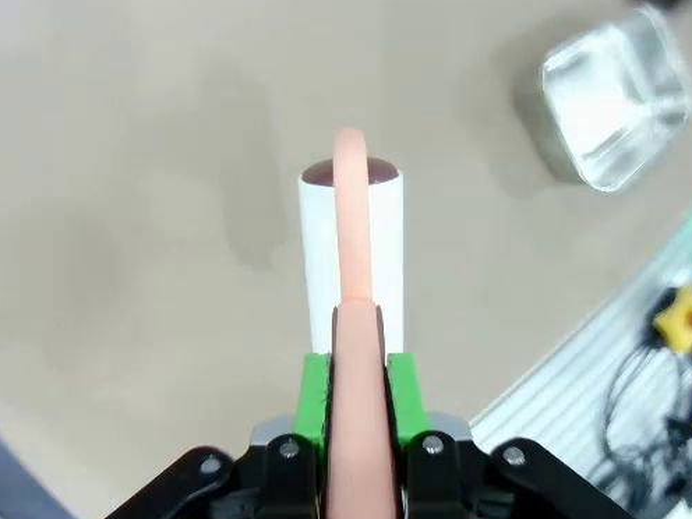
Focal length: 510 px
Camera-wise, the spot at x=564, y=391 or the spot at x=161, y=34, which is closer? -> the spot at x=161, y=34
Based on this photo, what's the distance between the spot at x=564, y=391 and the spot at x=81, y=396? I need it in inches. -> 23.3 inches
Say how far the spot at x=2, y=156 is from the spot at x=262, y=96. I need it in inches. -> 8.2 inches
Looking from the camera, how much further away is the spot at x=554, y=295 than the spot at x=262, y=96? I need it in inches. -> 3.3 inches
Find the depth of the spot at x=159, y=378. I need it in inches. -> 14.3 inches
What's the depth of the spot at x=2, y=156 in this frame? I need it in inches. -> 12.4 inches
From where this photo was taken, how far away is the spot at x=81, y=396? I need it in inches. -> 13.8 inches
